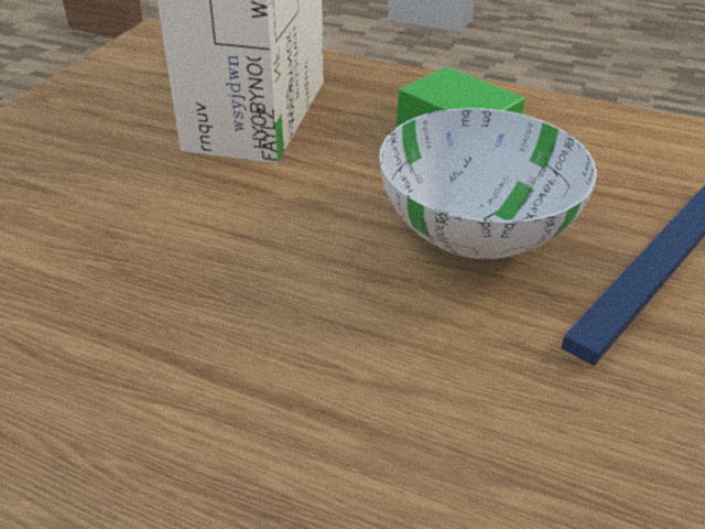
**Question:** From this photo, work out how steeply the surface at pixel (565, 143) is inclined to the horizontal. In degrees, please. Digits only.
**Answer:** 83

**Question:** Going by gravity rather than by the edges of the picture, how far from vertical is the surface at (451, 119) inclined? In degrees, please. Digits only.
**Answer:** 8

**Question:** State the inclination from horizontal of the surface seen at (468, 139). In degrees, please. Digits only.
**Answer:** 65

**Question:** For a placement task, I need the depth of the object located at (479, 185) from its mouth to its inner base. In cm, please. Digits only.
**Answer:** 6.3

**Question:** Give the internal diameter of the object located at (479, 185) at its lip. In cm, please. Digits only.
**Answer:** 15.0

